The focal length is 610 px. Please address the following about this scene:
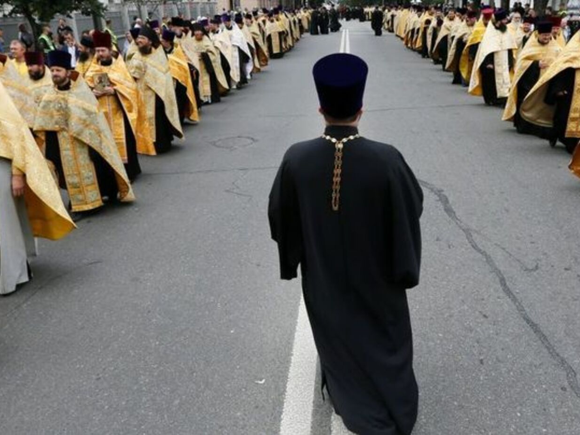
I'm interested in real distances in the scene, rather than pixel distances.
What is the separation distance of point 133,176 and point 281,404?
5.55 metres

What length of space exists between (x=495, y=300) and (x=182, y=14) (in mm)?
37243

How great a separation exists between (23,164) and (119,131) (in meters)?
3.09

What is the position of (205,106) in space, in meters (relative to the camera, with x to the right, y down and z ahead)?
(-1.97, -2.61, 14.58)

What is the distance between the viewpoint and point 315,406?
3294 millimetres

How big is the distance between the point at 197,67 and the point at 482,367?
1130 centimetres

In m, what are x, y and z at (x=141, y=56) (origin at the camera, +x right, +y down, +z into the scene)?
(-2.25, -2.46, 9.55)

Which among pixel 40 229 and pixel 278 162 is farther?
pixel 278 162

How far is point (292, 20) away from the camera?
33.6 metres

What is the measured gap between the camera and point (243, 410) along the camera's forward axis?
3.30 meters

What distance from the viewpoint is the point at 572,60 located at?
7780 mm

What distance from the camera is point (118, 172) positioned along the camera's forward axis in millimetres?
6822

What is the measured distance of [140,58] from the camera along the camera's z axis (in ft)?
31.2

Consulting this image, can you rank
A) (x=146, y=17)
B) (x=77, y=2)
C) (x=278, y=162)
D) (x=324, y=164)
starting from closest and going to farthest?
1. (x=324, y=164)
2. (x=278, y=162)
3. (x=77, y=2)
4. (x=146, y=17)

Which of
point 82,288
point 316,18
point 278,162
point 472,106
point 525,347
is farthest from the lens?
point 316,18

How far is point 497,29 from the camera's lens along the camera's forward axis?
12036mm

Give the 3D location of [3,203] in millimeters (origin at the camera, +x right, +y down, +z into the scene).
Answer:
(-2177, -106, 4893)

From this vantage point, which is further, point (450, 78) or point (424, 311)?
point (450, 78)

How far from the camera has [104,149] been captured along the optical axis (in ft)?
21.8

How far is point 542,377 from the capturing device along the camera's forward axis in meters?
3.35

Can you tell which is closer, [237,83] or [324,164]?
[324,164]

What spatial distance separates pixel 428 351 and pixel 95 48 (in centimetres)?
632

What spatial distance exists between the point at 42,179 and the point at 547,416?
4.06 m
